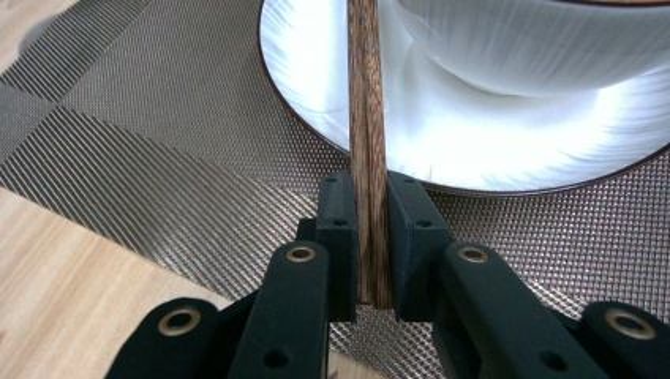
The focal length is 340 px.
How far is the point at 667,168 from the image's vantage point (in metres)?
0.137

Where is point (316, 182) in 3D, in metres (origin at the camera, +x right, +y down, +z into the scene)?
(-0.008, -0.003, 0.149)

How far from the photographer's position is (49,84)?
0.195 m

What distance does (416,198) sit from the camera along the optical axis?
0.089 m

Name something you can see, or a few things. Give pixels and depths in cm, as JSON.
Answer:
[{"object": "white bowl", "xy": [545, 40], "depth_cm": 9.0}, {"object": "plate", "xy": [504, 149], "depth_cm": 13.8}]

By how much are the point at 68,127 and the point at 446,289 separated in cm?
20.3

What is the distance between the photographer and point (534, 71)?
0.102 meters

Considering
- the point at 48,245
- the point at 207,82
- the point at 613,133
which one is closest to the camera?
the point at 613,133

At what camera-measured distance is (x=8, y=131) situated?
0.597 ft

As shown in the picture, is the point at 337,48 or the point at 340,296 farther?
the point at 337,48

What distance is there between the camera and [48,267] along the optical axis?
5.73 inches

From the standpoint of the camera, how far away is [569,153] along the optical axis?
0.129 meters

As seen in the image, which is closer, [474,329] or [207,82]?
[474,329]

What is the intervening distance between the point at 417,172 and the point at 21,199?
0.185 metres

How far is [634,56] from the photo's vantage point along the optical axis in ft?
0.300

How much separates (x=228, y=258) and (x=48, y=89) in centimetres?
15.6

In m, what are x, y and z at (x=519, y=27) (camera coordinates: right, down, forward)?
(0.048, -0.043, 0.089)

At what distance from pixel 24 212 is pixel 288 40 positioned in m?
0.147
